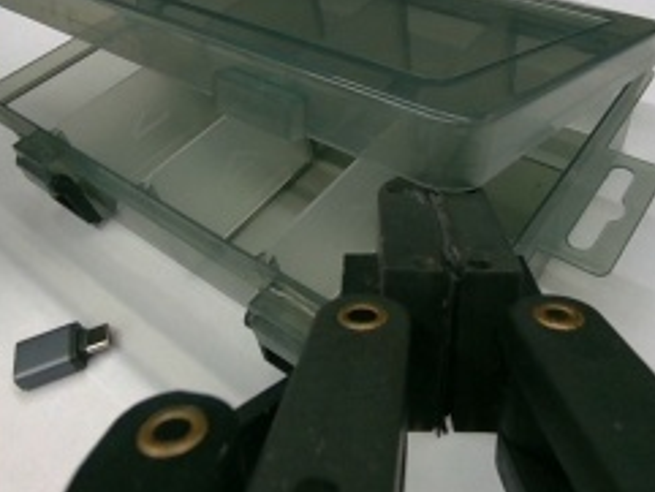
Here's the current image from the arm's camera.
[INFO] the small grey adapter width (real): 0.014 metres.
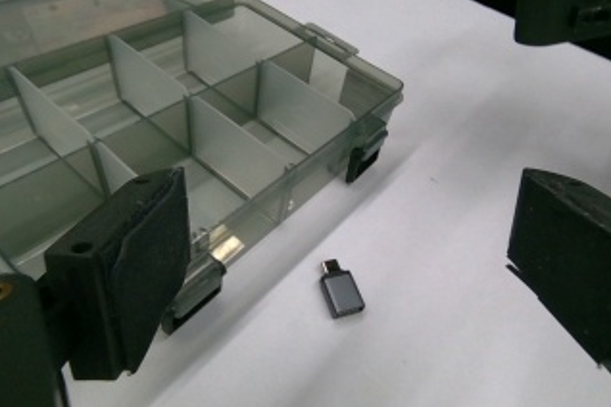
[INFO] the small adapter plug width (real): 0.015 metres.
